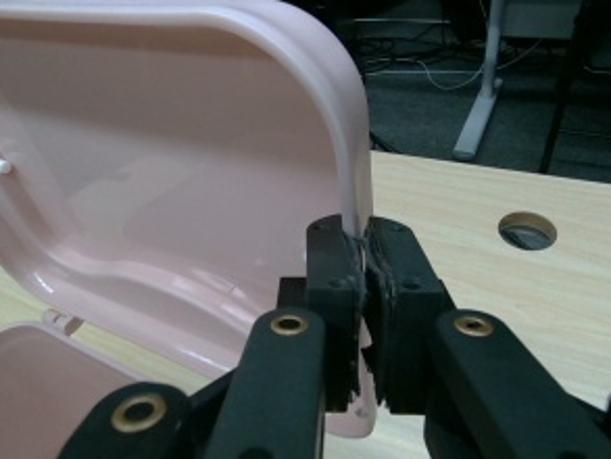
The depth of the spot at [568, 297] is 34.9 centimetres.
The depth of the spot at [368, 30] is 212.4 centimetres.
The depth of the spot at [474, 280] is 37.5 centimetres.
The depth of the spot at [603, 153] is 134.9 centimetres.
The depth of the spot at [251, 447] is 4.9 centimetres.
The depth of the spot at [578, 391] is 29.9 centimetres.
